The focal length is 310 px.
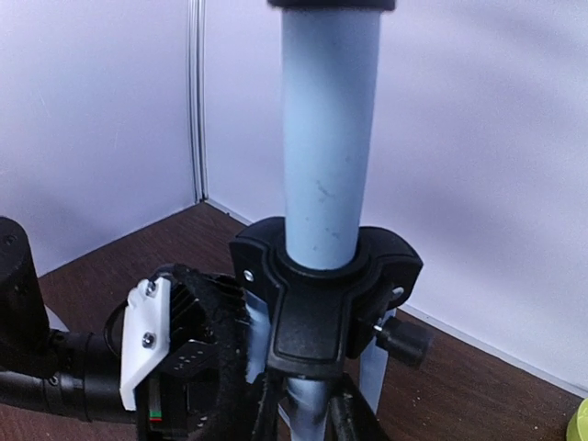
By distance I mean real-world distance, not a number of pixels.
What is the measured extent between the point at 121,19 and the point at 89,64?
112 millimetres

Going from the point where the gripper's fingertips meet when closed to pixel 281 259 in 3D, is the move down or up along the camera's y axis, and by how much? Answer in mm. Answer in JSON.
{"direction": "up", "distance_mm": 42}

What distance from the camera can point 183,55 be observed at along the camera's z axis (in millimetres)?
617

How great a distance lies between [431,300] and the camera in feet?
1.601

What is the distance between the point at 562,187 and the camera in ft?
0.995

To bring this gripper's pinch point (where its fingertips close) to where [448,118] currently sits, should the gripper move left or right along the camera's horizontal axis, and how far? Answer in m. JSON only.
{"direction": "right", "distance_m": 0.204}

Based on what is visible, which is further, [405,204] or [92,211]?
[92,211]

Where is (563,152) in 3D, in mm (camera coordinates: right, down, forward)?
(337, -83, 290)

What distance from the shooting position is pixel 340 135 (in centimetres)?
7.0

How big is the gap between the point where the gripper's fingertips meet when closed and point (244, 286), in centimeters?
4.2

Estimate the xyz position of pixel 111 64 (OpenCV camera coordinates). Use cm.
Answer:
(-37.6, -30.9, 49.6)

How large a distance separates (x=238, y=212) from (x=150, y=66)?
40.2 cm

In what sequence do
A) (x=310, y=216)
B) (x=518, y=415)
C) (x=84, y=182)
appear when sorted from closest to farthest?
(x=310, y=216) → (x=518, y=415) → (x=84, y=182)

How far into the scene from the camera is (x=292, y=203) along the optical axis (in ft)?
0.276

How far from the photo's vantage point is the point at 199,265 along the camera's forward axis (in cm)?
56.5

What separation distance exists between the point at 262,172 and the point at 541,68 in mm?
539

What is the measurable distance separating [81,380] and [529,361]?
0.602m

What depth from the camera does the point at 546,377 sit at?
0.365 meters

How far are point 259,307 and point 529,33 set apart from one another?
1.398 ft

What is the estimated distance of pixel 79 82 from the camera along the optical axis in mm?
459

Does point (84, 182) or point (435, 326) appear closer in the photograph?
point (435, 326)

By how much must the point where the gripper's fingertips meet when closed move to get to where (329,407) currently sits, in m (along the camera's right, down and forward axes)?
(0.006, -0.007, -0.023)

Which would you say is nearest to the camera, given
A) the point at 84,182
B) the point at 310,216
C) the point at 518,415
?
the point at 310,216

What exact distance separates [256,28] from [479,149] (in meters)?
0.452

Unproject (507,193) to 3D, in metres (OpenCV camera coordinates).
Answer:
(0.285, -0.034, 0.359)

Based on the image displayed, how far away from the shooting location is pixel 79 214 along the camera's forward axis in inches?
22.18
